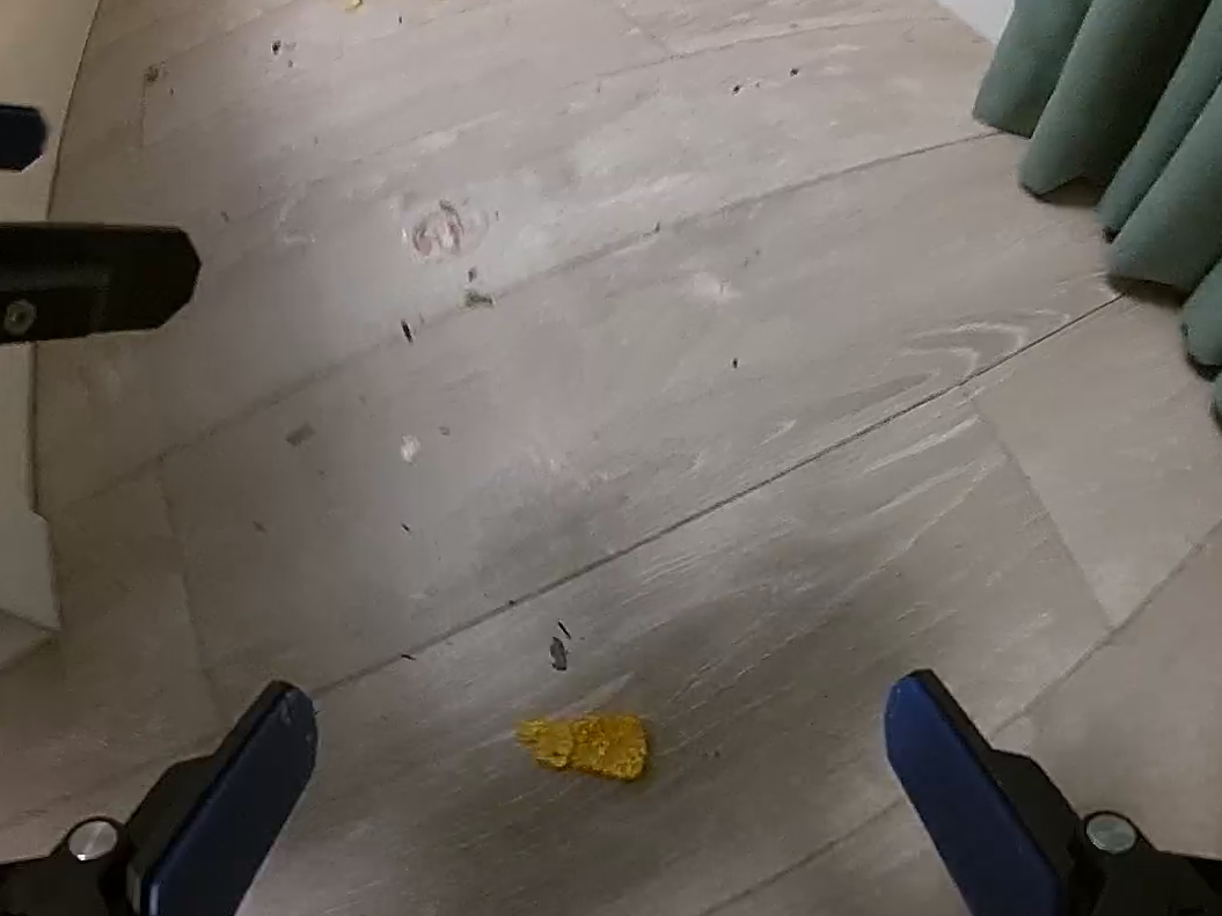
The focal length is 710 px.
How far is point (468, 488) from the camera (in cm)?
33.7
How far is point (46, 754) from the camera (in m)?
0.29
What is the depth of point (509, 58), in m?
0.47
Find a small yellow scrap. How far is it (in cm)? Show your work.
Pixel: (607, 745)
Opposite edges: (527, 747), (648, 747)
Span in pixels = 648 - 527 = 121 px
Physical span ≈ 5.1 cm
Depth = focal length * physical span / span in pixels = 710 * 5.1 / 121 = 29.9 cm
